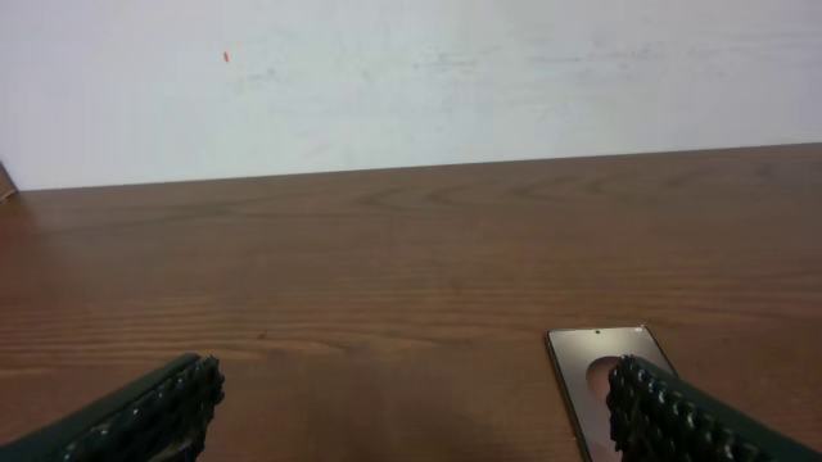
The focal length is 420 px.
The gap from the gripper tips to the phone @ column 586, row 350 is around 10 in.
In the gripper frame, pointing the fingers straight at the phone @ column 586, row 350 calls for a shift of 5 in right and 5 in down.
